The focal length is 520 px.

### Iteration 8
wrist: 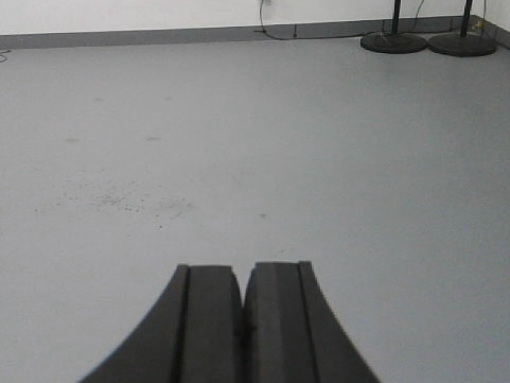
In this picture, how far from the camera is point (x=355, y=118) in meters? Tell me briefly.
Looking through the camera, point (x=355, y=118) is about 2.34 m away.
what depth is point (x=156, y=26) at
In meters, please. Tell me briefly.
The camera is separated from point (x=156, y=26) by 3.31 m.
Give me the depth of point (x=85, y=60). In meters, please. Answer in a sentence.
The distance between the camera and point (x=85, y=60) comes out to 3.09 m.
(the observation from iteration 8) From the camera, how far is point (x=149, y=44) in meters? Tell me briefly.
The depth at point (x=149, y=44) is 3.34 m.

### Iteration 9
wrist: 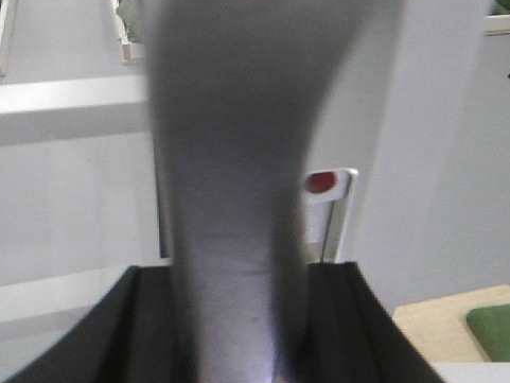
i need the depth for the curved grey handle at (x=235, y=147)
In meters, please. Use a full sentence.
In camera coordinates, the curved grey handle at (x=235, y=147) has a depth of 0.07 m.

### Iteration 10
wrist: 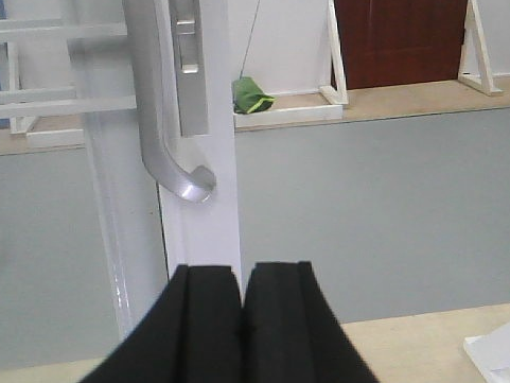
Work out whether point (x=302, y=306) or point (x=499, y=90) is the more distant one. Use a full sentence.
Ranking point (x=302, y=306) and point (x=499, y=90) by depth, the farther comes out as point (x=499, y=90).
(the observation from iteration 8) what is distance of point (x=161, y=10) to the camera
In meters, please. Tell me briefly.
Point (x=161, y=10) lies at roughly 3.26 m from the camera.
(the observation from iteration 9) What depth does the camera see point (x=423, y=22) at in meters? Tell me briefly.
The depth of point (x=423, y=22) is 0.16 m.
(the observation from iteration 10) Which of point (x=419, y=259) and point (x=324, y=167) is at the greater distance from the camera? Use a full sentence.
In terms of distance to the camera, between point (x=419, y=259) and point (x=324, y=167) the larger belongs to point (x=324, y=167).
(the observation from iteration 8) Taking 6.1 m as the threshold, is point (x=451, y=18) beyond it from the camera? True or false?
false
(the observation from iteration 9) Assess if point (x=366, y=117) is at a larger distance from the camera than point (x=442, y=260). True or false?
false
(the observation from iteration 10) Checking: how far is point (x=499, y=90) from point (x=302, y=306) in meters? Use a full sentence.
A string stretched from point (x=499, y=90) to point (x=302, y=306) would measure 3.32 m.
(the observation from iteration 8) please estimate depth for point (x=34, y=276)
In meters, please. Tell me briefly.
Point (x=34, y=276) lies at roughly 1.49 m from the camera.
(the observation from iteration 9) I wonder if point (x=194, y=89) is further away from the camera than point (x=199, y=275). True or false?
false
